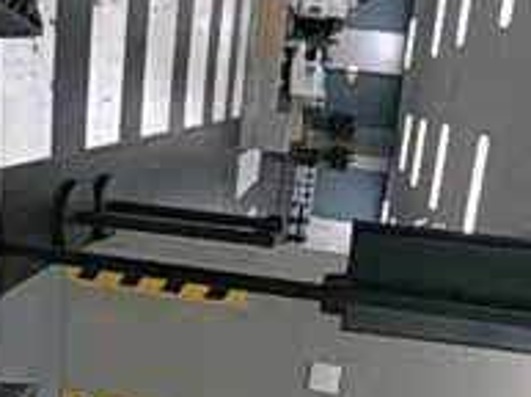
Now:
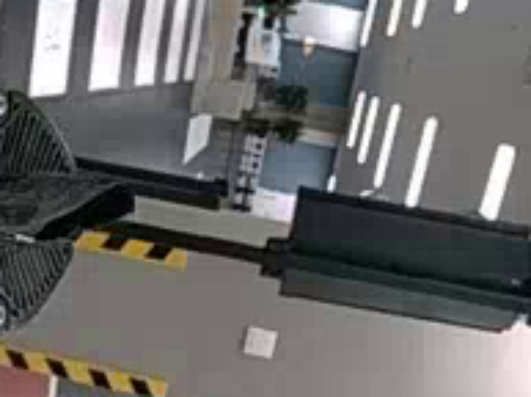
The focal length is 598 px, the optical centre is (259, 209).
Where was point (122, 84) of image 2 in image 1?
[172, 127]
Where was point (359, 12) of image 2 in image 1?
[400, 35]
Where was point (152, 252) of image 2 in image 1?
[210, 293]
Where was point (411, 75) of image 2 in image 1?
[457, 94]
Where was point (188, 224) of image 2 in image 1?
[243, 264]
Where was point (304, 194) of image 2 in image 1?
[358, 228]
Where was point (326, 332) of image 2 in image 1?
[391, 364]
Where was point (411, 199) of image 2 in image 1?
[469, 222]
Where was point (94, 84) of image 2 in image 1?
[146, 130]
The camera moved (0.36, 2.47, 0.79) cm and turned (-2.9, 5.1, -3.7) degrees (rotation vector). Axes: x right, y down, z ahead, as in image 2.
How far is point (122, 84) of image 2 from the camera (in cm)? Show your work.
In image 1: (172, 127)
Lens distortion: small
Corrected for the turn = (172, 127) rotated by (2.9, -5.1, 3.7) degrees = (122, 87)
Shift in y = 87 − 84 = 3 px, too small to triangulate
Estimated depth ≈ 375.6 cm
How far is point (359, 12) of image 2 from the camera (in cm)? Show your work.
In image 1: (400, 35)
Lens distortion: small
Corrected for the turn = (400, 35) rotated by (2.9, -5.1, 3.7) degrees = (358, 13)
Shift in x = 358 − 359 = -1 px, too small to triangulate
Estimated depth ≈ 1151.8 cm
